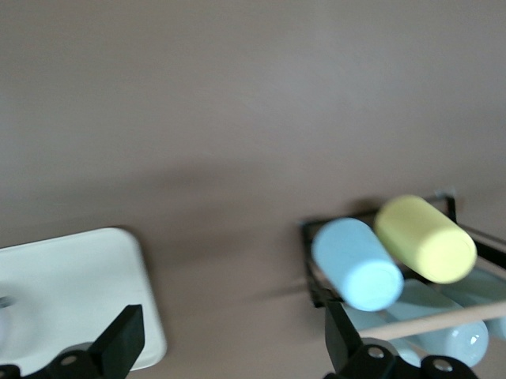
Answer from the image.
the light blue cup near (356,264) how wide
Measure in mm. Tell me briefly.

Best guess: 66 millimetres.

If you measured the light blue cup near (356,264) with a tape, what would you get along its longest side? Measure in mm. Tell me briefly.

I make the light blue cup near (356,264) about 111 millimetres.

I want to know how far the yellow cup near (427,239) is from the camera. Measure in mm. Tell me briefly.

That's 288 millimetres.

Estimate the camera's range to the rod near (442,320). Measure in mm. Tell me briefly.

Roughly 282 millimetres.

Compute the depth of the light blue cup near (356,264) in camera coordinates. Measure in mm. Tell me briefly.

Depth: 294 millimetres.

